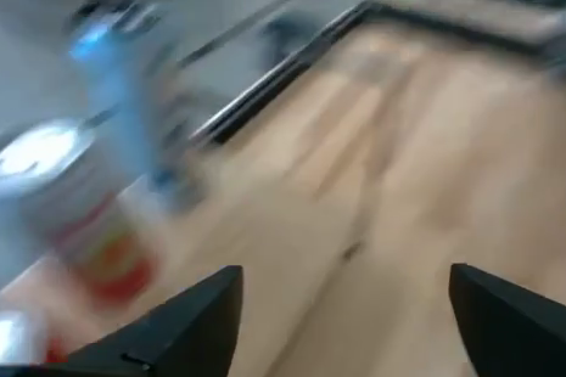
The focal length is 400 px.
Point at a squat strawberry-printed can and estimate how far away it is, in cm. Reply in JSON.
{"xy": [45, 175], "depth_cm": 19.1}
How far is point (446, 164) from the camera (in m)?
0.456
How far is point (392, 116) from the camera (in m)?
0.513
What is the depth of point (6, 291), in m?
0.284
